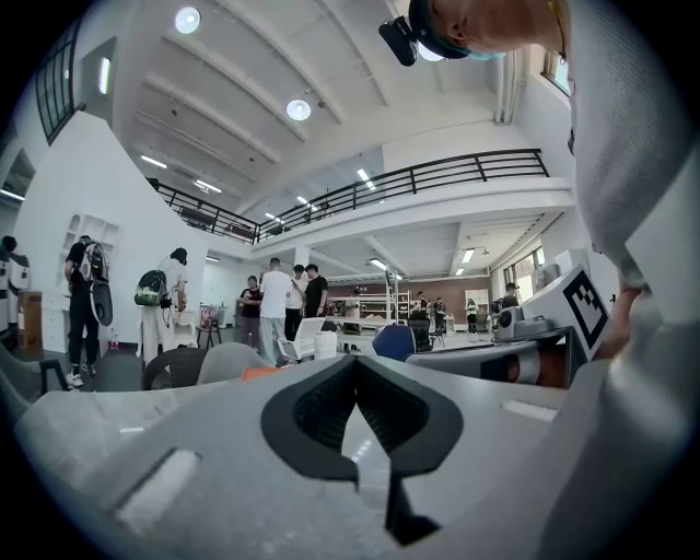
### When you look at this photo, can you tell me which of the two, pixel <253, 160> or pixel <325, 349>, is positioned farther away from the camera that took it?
Checking pixel <253, 160> against pixel <325, 349>, the farther from the camera turns out to be pixel <253, 160>.

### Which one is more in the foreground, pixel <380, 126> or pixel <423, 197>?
Between pixel <380, 126> and pixel <423, 197>, the one that comes first in depth is pixel <423, 197>.

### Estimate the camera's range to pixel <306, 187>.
Relative to the camera, pixel <306, 187> sits at a depth of 6.32 metres.

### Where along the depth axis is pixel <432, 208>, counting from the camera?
The distance from the camera to pixel <432, 208> is 2.38 metres.

